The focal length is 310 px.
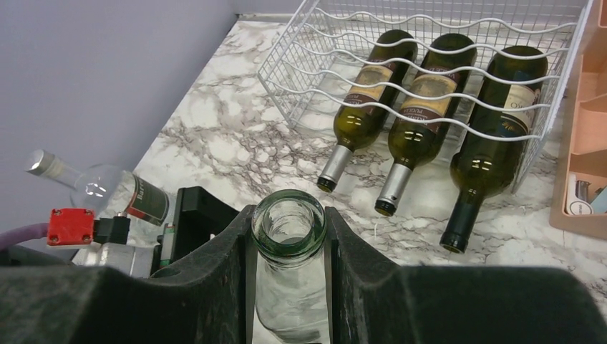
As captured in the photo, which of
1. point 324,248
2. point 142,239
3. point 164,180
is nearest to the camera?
point 324,248

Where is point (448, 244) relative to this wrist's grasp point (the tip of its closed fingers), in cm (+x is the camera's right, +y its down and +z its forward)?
(17.3, 6.4, 21.3)

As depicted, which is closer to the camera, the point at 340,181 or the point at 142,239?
the point at 340,181

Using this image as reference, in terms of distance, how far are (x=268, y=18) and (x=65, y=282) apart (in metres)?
0.849

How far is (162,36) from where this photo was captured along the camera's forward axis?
2.286ft

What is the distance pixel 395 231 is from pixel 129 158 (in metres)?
0.601

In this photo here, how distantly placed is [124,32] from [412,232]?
0.666 m

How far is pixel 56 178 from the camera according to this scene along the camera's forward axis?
41.0 centimetres

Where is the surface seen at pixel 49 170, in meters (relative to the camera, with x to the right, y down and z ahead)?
(-0.331, -0.005, 0.397)

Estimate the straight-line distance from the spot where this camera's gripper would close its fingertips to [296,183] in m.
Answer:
0.378

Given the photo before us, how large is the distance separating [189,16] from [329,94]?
0.425 m

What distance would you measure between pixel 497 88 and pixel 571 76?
0.474 ft

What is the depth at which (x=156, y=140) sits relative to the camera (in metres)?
0.696

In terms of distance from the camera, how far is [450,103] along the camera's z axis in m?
0.425

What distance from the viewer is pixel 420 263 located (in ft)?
1.343

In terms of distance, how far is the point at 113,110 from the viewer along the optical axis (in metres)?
0.646

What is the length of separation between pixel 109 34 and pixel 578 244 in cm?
82.9

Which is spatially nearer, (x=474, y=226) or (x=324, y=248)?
(x=324, y=248)

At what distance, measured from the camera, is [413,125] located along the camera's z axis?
0.415 meters

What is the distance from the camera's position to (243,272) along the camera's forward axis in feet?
0.343

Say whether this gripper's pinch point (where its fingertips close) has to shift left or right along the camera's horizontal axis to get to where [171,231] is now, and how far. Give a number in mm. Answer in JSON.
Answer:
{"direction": "left", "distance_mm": 87}

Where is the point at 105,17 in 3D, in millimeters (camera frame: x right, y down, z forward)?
(-384, -300, 589)

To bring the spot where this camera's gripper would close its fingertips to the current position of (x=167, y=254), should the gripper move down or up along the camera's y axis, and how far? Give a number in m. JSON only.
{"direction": "down", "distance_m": 0.034}

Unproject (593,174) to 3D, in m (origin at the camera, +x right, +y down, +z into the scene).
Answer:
(0.361, 0.001, 0.385)

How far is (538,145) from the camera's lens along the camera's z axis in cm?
31.7

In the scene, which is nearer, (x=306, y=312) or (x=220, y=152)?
(x=306, y=312)

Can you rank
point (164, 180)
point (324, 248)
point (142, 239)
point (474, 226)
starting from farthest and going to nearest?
point (164, 180) → point (142, 239) → point (474, 226) → point (324, 248)
